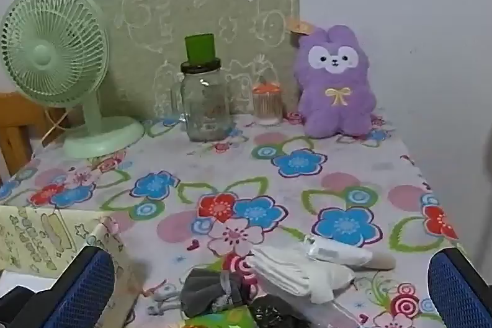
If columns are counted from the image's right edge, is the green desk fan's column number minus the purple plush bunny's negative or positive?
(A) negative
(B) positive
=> B
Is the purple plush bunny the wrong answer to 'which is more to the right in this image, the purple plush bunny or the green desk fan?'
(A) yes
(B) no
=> B
